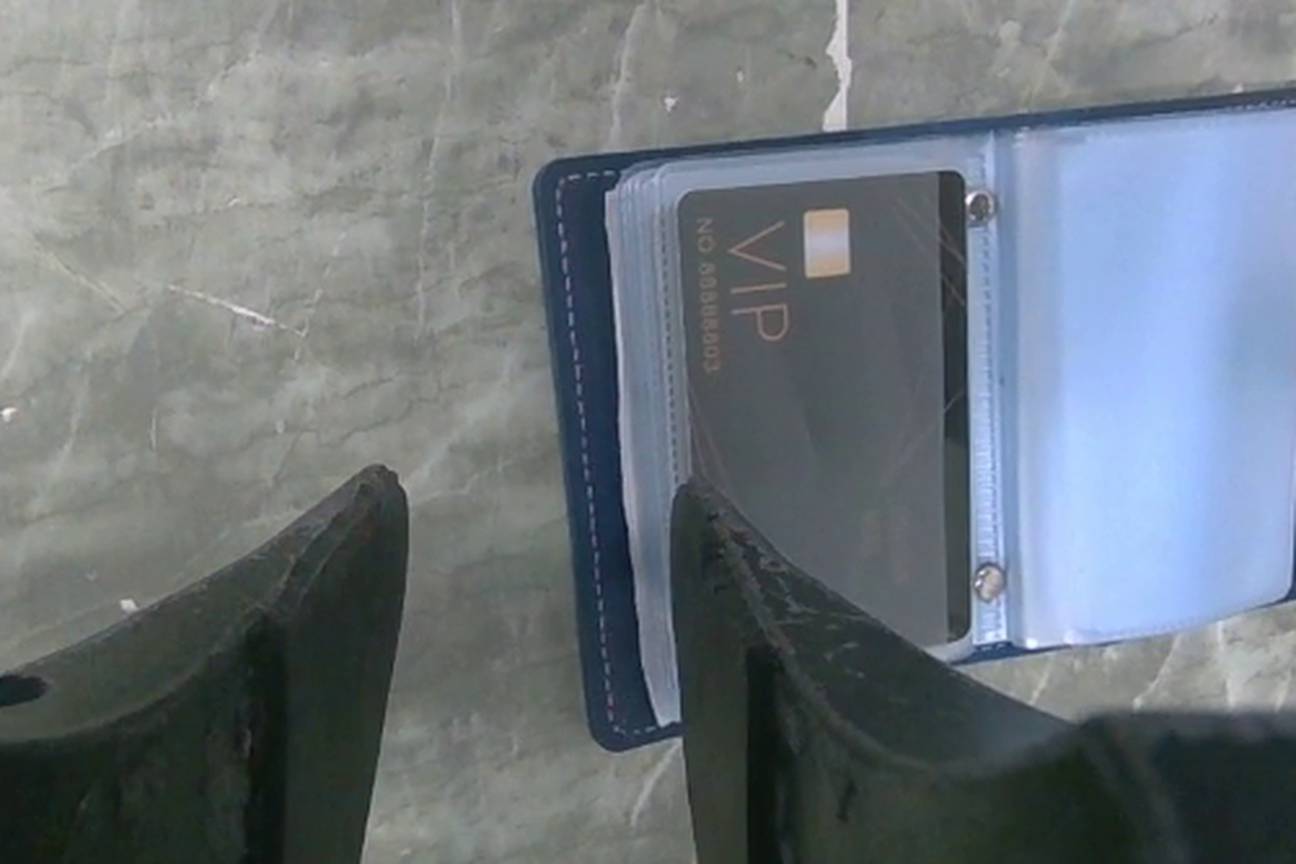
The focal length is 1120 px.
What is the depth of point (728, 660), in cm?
8.7
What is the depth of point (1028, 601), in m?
0.210
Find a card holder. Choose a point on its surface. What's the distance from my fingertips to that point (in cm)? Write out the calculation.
Where the fingertips would meet: at (535, 495), depth ≈ 14.9 cm
Card holder: at (1191, 337), depth ≈ 20.5 cm
Forward = object depth - fingertip depth = 20.5 - 14.9 = 5.6 cm
Right of the fingertips ≈ 11.9 cm
Down from the fingertips ≈ -2.2 cm
Straight-line distance = sqrt(forward^2 + right^2 + down^2) = sqrt(5.6^2 + 11.9^2 + (-2.2)^2) = 13.3 cm
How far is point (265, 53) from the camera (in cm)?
17.4
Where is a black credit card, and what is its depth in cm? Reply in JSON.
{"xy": [823, 259], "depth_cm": 18.5}
